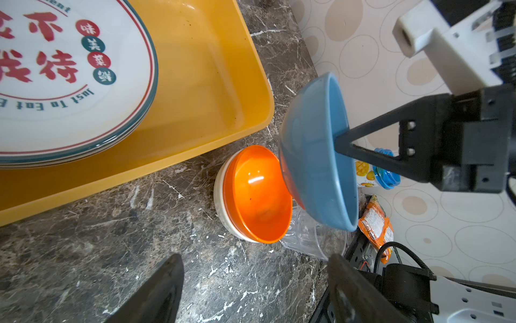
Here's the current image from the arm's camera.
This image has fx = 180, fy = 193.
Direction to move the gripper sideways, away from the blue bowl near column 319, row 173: left.
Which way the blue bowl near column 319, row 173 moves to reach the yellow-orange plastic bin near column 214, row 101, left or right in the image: left.
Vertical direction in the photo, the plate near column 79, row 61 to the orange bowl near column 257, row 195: down.
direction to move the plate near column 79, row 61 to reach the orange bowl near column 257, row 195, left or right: right
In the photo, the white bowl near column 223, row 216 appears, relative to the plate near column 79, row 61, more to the right.
